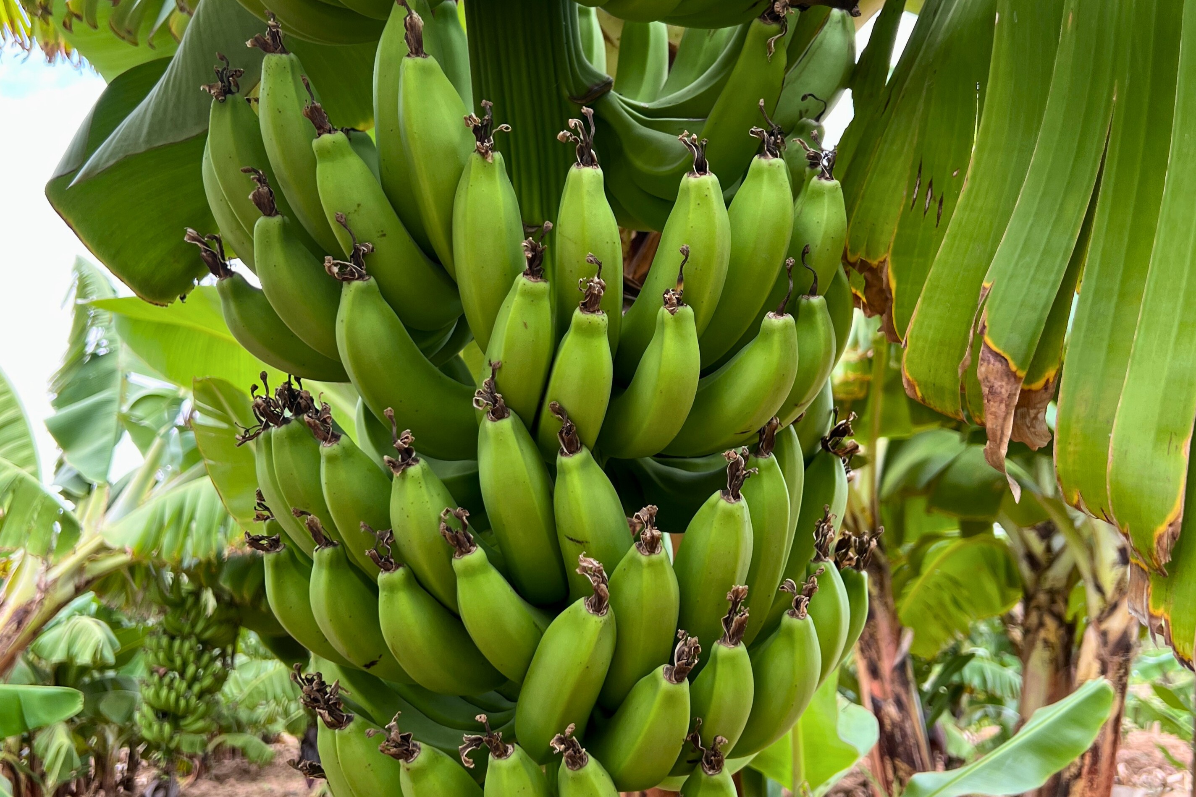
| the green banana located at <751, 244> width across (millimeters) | 32 |
